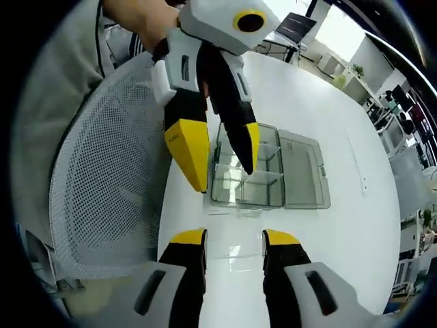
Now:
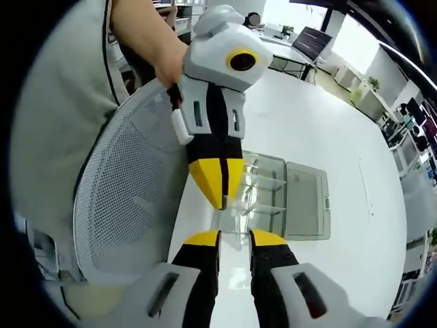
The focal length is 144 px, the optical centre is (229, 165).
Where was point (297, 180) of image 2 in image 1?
[290, 148]
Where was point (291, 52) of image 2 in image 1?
[275, 36]
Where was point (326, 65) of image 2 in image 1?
[309, 53]
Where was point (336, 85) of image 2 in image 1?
[320, 71]
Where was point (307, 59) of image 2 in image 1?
[291, 42]
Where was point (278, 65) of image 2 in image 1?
[261, 49]
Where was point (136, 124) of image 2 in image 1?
[120, 99]
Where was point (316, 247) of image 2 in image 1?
[317, 218]
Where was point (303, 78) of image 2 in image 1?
[287, 60]
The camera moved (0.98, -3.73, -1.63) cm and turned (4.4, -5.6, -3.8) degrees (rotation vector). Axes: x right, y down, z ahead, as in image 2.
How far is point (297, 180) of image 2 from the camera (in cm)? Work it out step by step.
Same point in image 1: (290, 148)
Lens distortion: too large to triangulate
Depth by eye ≈ 29.1 cm
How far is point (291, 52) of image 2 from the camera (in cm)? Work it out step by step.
Same point in image 1: (275, 36)
Lens distortion: too large to triangulate
Depth by eye ≈ 63.9 cm
